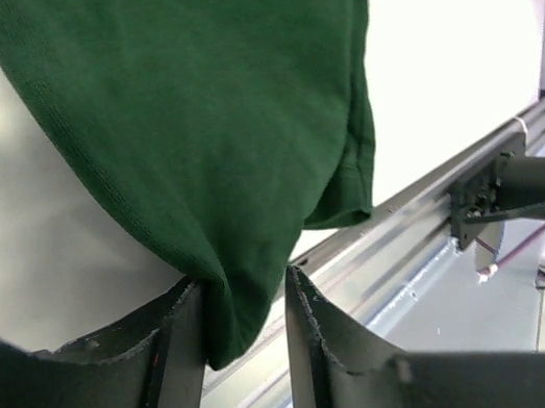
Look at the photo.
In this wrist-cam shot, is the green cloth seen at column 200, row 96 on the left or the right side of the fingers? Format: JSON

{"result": "left"}

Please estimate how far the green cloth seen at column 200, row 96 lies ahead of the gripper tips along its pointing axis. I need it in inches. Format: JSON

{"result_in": 2.0}

